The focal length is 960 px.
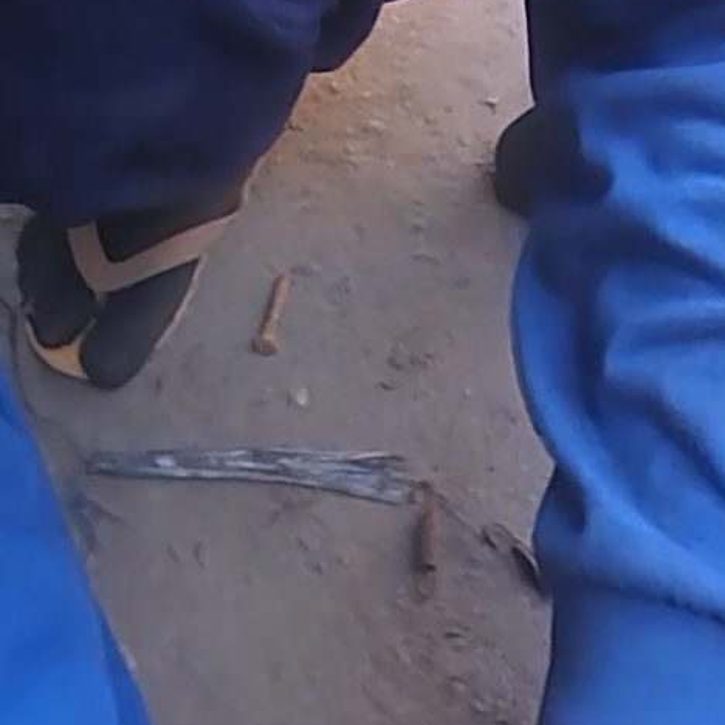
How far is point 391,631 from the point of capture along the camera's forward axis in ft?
1.478

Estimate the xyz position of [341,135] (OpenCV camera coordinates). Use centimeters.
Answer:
(-1.4, -15.1, 62.4)

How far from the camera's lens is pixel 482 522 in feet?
1.591

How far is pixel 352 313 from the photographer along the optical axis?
0.547 m

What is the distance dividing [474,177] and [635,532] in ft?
1.461

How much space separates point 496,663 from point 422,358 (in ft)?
0.545

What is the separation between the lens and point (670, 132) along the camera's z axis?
0.782 feet

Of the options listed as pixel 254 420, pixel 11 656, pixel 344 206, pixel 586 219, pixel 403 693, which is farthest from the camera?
pixel 344 206

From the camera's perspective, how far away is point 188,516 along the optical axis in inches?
18.10

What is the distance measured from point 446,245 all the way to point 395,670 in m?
0.255

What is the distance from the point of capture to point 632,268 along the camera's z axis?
0.240 meters

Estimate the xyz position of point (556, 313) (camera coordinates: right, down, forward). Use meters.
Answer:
(0.054, -0.014, 0.270)

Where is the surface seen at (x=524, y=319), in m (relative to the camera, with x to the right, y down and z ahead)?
(0.047, -0.013, 0.285)

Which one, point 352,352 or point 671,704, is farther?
point 352,352

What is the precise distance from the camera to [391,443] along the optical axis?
50.4 cm

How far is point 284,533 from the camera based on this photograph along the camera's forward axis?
46.7 centimetres

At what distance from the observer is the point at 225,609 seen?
17.46 inches

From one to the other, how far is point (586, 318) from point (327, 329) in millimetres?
294

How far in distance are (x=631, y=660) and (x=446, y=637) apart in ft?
0.868

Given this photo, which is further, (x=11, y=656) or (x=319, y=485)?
(x=319, y=485)

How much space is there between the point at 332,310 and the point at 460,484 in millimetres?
124

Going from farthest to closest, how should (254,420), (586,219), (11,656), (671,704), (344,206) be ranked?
(344,206)
(254,420)
(586,219)
(11,656)
(671,704)

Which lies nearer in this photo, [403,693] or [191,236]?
[403,693]
